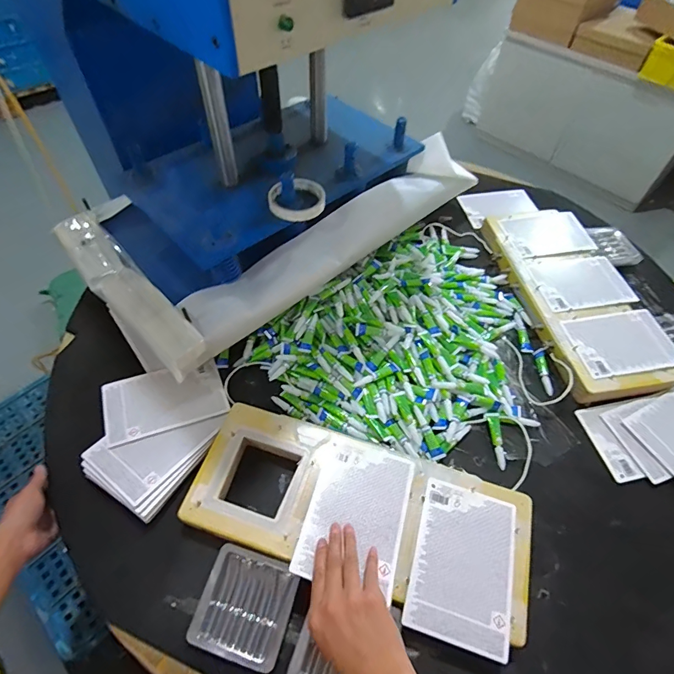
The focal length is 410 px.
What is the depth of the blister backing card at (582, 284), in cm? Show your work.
Edges: (527, 264), (638, 301)
Physical size: about 21.7 cm
Size in the image = sqrt((638 - 527)^2 + (301 - 264)^2) = 117 px
Distance from the camera = focal length * physical size / size in the image = 410 * 21.7 / 117 = 76.0 cm
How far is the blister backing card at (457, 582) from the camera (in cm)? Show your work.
Edges: (482, 494), (454, 645)
Physical size: about 18.5 cm
Size in the image = sqrt((482 - 454)^2 + (645 - 494)^2) = 154 px
Distance from the camera = focal length * physical size / size in the image = 410 * 18.5 / 154 = 49.3 cm
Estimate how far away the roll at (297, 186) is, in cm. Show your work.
Edges: (267, 198), (326, 198)
Physical size: about 9.4 cm
Size in the image = 326 - 267 = 59 px
Distance from the camera = focal length * physical size / size in the image = 410 * 9.4 / 59 = 65.3 cm
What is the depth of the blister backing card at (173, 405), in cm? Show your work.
Edges: (103, 418), (221, 383)
Physical size: about 18.8 cm
Size in the image = sqrt((221 - 103)^2 + (418 - 383)^2) = 123 px
Distance from the camera = focal length * physical size / size in the image = 410 * 18.8 / 123 = 62.7 cm
